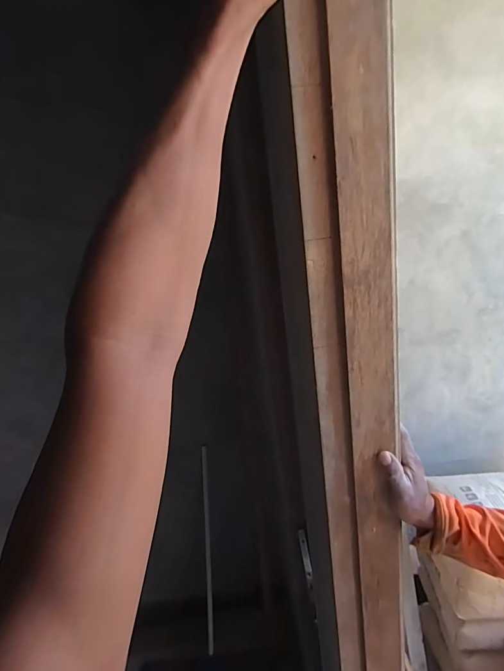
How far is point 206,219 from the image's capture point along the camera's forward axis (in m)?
0.29

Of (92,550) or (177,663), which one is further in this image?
(177,663)

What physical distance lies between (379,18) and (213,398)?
1281mm

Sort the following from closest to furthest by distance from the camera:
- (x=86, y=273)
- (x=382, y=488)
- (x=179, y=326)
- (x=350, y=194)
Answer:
1. (x=86, y=273)
2. (x=179, y=326)
3. (x=350, y=194)
4. (x=382, y=488)

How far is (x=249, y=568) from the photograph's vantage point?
1455mm

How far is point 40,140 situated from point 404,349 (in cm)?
145.3

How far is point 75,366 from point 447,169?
137.4cm

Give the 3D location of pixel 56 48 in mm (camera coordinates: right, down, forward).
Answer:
(-599, -878, 1191)

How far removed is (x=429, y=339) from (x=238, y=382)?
29.41 inches

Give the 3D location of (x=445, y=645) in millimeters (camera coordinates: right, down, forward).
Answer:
(624, 997, 1251)

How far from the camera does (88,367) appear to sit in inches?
8.90

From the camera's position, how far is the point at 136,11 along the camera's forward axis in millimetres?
1288

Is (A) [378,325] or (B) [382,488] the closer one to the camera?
(A) [378,325]

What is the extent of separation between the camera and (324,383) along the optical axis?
0.48m

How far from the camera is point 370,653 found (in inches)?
23.68

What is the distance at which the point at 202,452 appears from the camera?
1497 millimetres

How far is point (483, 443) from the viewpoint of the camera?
1521 mm

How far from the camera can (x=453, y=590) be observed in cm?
112.0

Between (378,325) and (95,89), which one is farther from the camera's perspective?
(95,89)

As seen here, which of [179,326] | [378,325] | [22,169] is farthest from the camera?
[22,169]

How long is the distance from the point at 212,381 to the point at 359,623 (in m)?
0.99

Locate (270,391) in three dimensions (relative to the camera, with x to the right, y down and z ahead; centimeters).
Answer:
(7.1, 21.1, 146.1)

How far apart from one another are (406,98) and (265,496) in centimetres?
141.7
